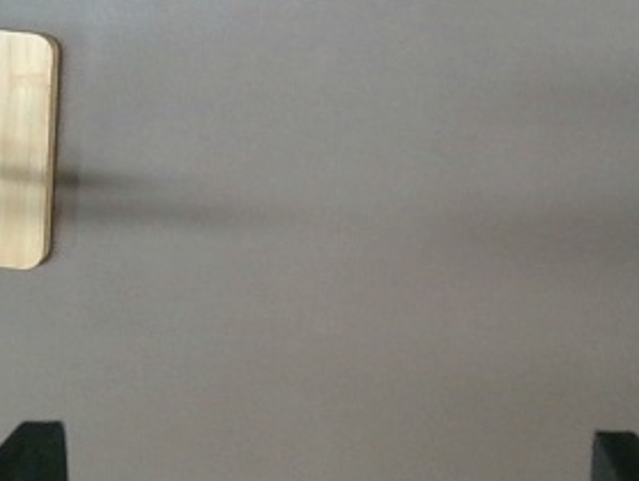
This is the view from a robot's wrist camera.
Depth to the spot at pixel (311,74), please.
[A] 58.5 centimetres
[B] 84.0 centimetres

A

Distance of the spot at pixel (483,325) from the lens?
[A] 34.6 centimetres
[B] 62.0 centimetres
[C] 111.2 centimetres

B

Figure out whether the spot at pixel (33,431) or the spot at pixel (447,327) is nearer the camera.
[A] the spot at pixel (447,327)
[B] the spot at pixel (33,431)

B

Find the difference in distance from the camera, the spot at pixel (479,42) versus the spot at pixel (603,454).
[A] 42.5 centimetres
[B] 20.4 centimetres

A

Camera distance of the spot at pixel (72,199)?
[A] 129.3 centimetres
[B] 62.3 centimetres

B

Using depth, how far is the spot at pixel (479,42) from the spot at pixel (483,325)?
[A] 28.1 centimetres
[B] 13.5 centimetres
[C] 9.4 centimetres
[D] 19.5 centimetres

D

